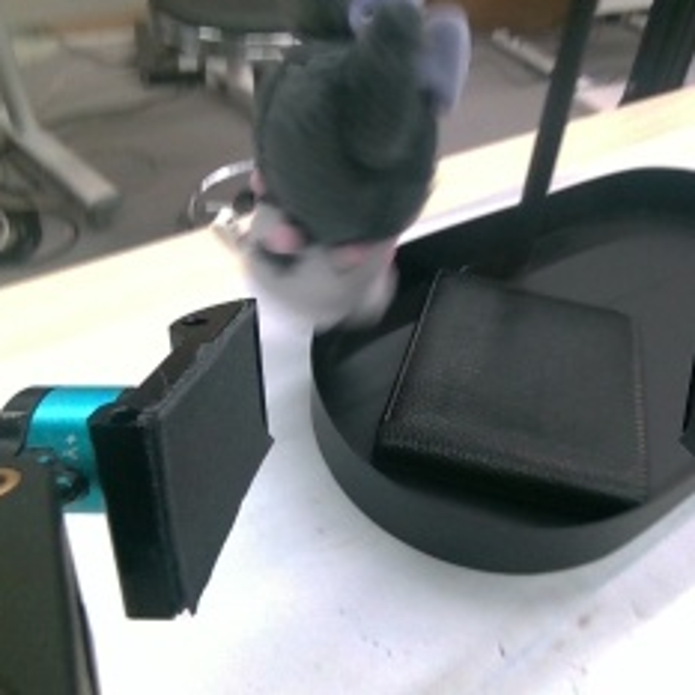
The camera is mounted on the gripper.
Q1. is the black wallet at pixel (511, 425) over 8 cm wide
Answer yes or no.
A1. yes

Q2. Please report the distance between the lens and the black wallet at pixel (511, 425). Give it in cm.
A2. 24.3 cm

